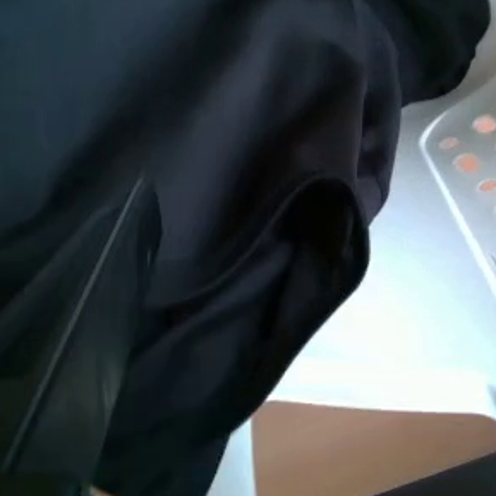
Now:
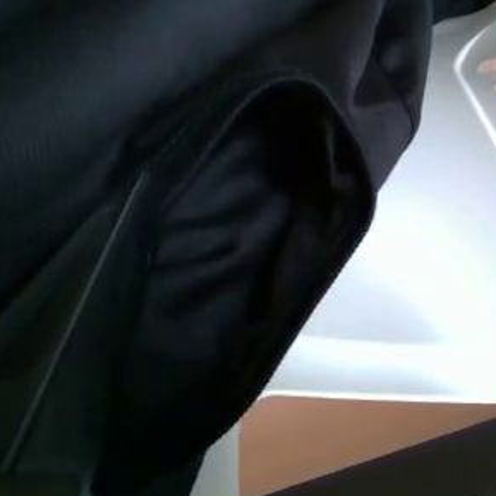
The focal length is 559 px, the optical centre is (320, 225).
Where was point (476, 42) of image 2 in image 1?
[437, 123]
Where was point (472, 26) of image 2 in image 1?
[435, 109]
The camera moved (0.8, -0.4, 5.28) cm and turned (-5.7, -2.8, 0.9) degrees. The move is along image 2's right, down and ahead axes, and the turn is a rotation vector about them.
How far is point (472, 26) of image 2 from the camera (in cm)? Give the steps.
In image 1: (435, 109)
Lens distortion: small
Without the rotation = (435, 109) rotated by (5.7, 2.8, -0.9) degrees = (465, 46)
Shift in y = 46 - 26 = 20 px
Pixels from centre = 46 - 225 = -179 px
Depth = (focal length * move down - pixels from centre * move ahead) / shift = (559 * (-0.4) - (-179) * 5.28) / 20 = (-223.6 - (-945.12)) / 20 = 721.52 / 20 = 36.1 cm
